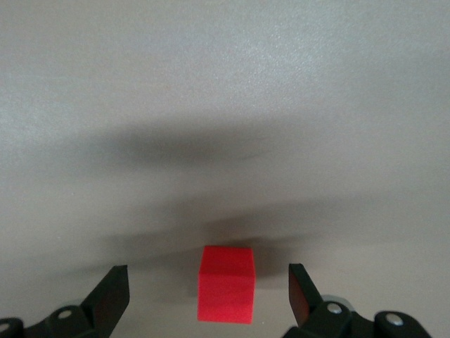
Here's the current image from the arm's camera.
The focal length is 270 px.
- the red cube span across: 3.4 cm.
